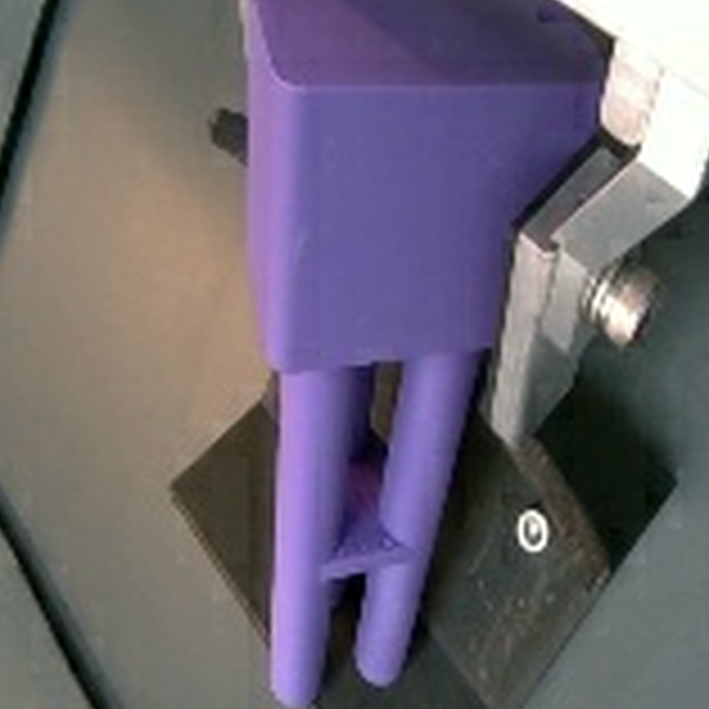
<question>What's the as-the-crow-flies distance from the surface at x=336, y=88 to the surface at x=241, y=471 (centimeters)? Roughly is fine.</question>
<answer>Close to 15cm.</answer>
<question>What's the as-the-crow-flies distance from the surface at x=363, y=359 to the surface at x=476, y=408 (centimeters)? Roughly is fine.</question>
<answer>Close to 8cm.</answer>
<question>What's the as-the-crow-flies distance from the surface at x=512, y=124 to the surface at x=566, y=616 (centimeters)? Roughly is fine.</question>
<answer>Close to 12cm.</answer>
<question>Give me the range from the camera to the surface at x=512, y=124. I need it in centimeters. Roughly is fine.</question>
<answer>About 12cm from the camera.</answer>
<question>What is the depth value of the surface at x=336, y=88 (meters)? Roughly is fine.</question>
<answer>The surface at x=336, y=88 sits about 0.11m away.</answer>
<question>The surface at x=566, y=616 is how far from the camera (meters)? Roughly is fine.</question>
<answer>The surface at x=566, y=616 sits about 0.20m away.</answer>
